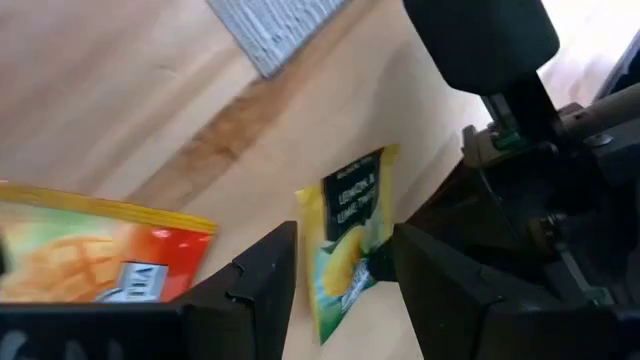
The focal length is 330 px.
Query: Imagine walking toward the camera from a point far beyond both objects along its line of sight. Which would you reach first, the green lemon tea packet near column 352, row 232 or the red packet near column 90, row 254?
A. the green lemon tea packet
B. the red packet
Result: A.
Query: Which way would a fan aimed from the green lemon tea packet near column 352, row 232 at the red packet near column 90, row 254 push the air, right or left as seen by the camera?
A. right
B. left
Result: B.
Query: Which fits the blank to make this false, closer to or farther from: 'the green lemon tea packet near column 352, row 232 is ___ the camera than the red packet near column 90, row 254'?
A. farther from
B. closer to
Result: B.
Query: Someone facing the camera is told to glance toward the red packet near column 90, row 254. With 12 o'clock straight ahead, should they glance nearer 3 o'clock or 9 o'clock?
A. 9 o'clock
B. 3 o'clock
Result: B.
